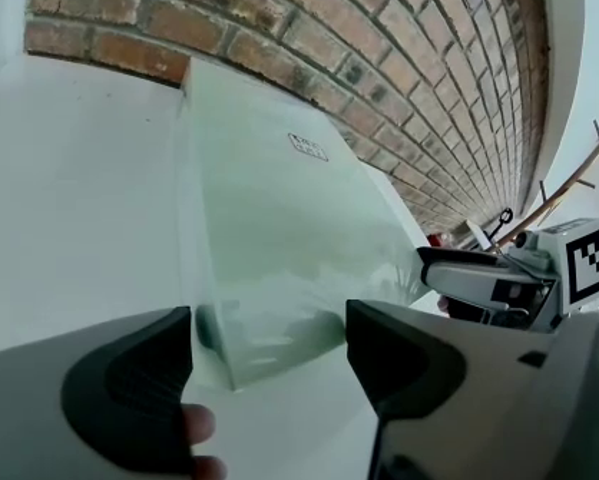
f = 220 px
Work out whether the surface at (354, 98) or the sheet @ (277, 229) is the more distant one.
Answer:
surface at (354, 98)
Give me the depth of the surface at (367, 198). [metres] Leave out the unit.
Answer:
0.164
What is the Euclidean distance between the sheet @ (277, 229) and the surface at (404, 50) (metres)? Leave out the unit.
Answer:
0.423
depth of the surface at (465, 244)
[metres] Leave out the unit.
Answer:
1.538
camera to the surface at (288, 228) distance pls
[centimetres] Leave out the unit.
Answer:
10.8
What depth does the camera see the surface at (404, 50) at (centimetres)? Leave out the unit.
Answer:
28.5
